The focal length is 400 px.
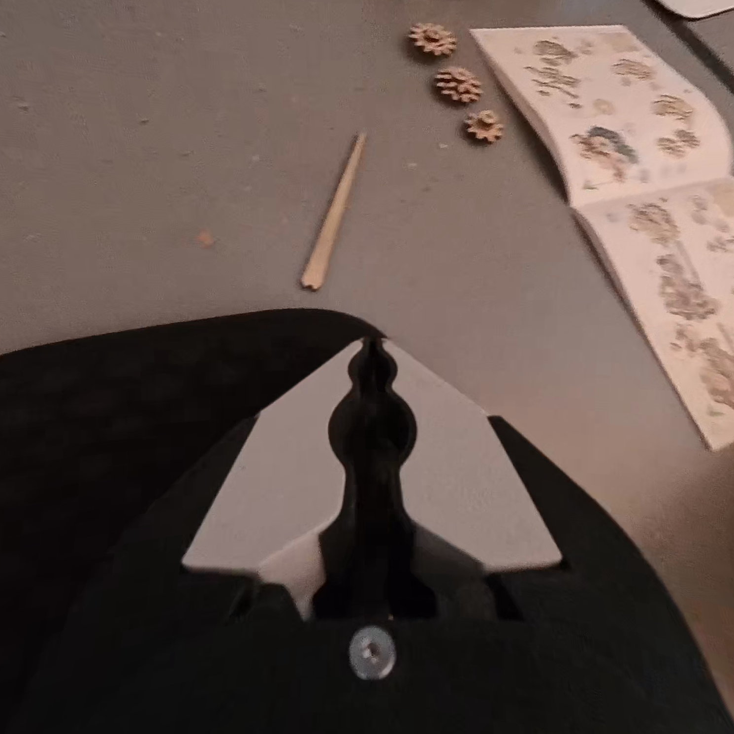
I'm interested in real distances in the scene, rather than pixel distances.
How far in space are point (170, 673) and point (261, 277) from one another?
6.40 inches

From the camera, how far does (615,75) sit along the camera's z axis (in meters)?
0.276

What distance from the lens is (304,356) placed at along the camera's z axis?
158 mm

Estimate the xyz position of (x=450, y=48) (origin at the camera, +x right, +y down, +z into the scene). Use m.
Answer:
(0.053, -0.201, 0.256)

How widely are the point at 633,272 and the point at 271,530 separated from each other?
0.243 m

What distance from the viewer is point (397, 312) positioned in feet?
0.636

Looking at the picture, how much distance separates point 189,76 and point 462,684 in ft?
0.929

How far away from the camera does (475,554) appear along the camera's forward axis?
6.4 centimetres

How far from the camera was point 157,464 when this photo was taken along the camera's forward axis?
0.136 meters

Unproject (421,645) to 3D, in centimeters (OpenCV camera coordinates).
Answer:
(0.7, 3.6, 5.0)

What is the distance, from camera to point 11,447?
5.14 inches

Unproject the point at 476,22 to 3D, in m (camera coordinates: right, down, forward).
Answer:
(0.078, -0.241, 0.284)

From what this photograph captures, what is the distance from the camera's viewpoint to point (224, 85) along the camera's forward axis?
0.224 metres

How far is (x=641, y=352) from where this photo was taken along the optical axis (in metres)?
0.210

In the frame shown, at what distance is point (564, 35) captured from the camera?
0.294 meters

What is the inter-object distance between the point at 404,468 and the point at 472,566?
23 mm

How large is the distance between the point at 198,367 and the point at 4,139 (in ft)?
0.502
